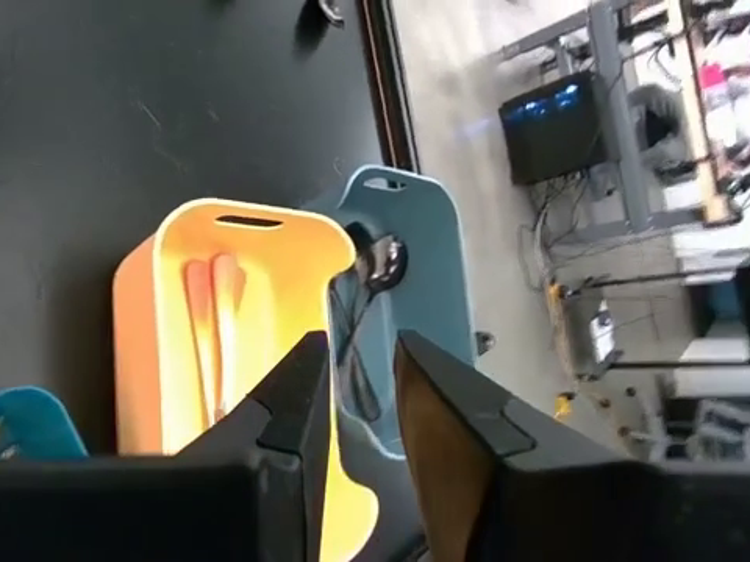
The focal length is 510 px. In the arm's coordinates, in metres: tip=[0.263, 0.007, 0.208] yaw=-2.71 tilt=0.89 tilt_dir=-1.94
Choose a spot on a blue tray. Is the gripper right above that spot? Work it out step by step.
Blue tray: at (38, 423)
Where the gripper would land: (60, 379)
Offset right in the picture ≈ -0.019 m
Offset up in the picture ≈ -0.021 m
Picture right, in the arm's axes = (cos(yaw), sin(yaw)) = (cos(-2.71), sin(-2.71)) = (-0.908, -0.418)
Picture up, in the arm's axes = (-sin(yaw), cos(yaw)) = (0.418, -0.908)
Move = offset right × picture right + offset up × picture up = -0.019 × (-0.908, -0.418) + (-0.021) × (0.418, -0.908) = (0.008, 0.027) m
Goal = tip + move = (0.263, 0.007) + (0.008, 0.027) = (0.271, 0.034) m
Distance to move = √(0.008² + 0.027²) = 0.028 m
Lined up (within 0.02 m)? 0.028 ≥ 0.02, so no
